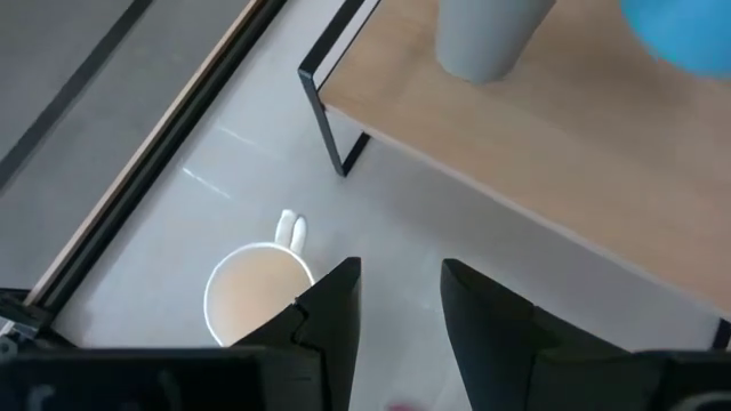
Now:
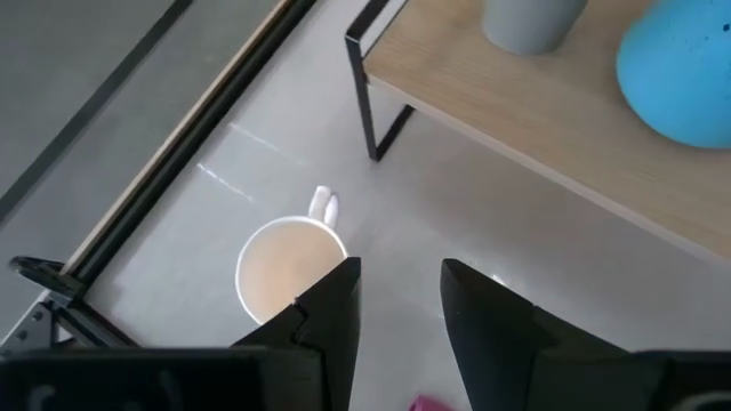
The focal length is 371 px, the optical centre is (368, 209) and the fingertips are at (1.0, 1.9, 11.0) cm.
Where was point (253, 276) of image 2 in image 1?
[221, 304]
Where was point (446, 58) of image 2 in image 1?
[402, 86]
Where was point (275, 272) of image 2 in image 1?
[243, 298]
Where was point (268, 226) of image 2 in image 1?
[237, 253]
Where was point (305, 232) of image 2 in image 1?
[271, 257]
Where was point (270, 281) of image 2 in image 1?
[238, 307]
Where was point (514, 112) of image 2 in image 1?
[469, 140]
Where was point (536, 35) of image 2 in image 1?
[490, 63]
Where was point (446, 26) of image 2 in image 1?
[401, 53]
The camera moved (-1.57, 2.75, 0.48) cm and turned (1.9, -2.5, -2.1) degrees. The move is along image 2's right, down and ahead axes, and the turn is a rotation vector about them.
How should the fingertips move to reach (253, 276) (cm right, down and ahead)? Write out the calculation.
In image 1: (221, 304)
Lens distortion: small
Corrected for the turn = (221, 304) rotated by (-1.9, 2.5, 2.1) degrees = (235, 310)
Shift in y = 310 - 276 = 34 px
Pixels from centre = 310 - 209 = 101 px
Depth = (focal length * move down - pixels from centre * move ahead) / shift = (371 * 2.75 - 101 * 0.48) / 34 = (1020.25 - 48.48) / 34 = 971.77 / 34 = 28.6 cm
Right of the camera = (x - centre x) * depth / focal length = (253 - 368) * 28.6 / 371 = -8.9 cm
Down from the camera = (y - centre y) * depth / focal length = (276 - 209) * 28.6 / 371 = 5.2 cm
Offset = (right, down, depth) - fingertips = (-8.9, 5.2, 28.6) - (1.0, 1.9, 11.0) = (-9.9, 3.3, 17.6) cm
Between the fingers? no
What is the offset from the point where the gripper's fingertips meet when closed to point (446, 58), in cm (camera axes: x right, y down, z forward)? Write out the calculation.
In image 1: (402, 86)
Lens distortion: small
Corrected for the turn = (402, 86) rotated by (-1.9, 2.5, 2.1) degrees = (422, 101)
Shift in y = 101 - 58 = 43 px
Pixels from centre = 101 - 209 = -108 px
Depth = (focal length * move down - pixels from centre * move ahead) / shift = (371 * 2.75 - (-108) * 0.48) / 43 = (1020.25 - (-51.84)) / 43 = 1072.09 / 43 = 24.9 cm
Right of the camera = (x - centre x) * depth / focal length = (446 - 368) * 24.9 / 371 = 5.2 cm
Down from the camera = (y - centre y) * depth / focal length = (58 - 209) * 24.9 / 371 = -10.1 cm
Offset = (right, down, depth) - fingertips = (5.2, -10.1, 24.9) - (1.0, 1.9, 11.0) = (4.2, -12.0, 13.9) cm
Between the fingers? no
